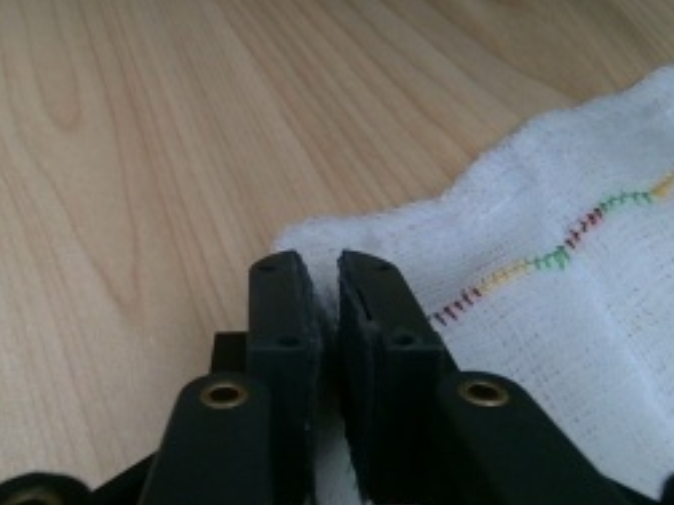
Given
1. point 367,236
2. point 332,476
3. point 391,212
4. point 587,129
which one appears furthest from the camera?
point 587,129

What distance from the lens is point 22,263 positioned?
111mm

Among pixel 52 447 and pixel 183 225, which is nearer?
pixel 52 447

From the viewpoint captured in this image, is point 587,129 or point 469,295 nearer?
point 469,295

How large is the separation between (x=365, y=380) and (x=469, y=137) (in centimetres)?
8.7

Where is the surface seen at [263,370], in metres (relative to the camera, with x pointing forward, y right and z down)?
(0.072, -0.009, 0.015)

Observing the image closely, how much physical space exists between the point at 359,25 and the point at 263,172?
57 mm

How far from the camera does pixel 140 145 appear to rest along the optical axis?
0.424 ft

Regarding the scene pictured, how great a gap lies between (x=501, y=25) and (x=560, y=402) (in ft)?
0.372

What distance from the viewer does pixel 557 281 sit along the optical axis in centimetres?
10.9

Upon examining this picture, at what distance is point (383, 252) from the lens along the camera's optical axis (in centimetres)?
10.3

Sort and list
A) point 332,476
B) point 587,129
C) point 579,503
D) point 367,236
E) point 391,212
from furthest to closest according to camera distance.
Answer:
point 587,129 > point 391,212 > point 367,236 > point 332,476 > point 579,503

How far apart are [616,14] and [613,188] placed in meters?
0.066

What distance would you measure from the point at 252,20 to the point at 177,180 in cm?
5.5

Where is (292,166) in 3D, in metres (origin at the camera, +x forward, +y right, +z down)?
(0.133, -0.010, -0.020)

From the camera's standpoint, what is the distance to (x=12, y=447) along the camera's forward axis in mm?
95

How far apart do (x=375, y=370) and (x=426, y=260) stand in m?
0.035

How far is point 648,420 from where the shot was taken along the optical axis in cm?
9.7

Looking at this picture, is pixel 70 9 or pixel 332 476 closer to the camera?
pixel 332 476

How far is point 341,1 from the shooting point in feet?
0.534

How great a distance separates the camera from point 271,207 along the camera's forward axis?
0.127m

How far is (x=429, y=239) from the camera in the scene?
0.106 metres

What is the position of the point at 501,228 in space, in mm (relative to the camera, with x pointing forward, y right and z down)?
(113, 30, -4)
